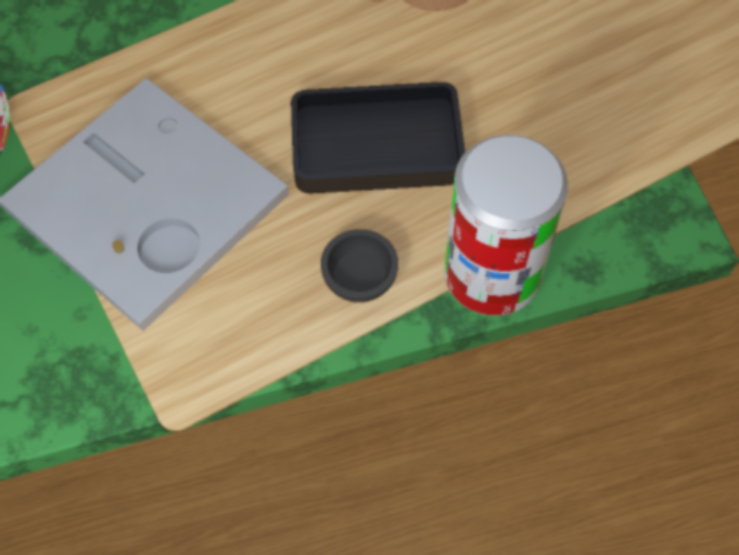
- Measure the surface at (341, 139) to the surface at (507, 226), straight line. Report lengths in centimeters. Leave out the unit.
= 20.8
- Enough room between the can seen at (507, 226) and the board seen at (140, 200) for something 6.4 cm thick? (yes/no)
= Yes.
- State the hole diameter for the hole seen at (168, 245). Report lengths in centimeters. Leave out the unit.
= 4.3
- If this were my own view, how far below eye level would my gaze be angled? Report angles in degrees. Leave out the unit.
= 62
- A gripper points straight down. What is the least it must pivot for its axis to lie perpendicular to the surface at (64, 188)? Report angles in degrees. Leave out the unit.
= 0
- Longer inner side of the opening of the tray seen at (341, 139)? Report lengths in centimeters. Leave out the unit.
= 11.4
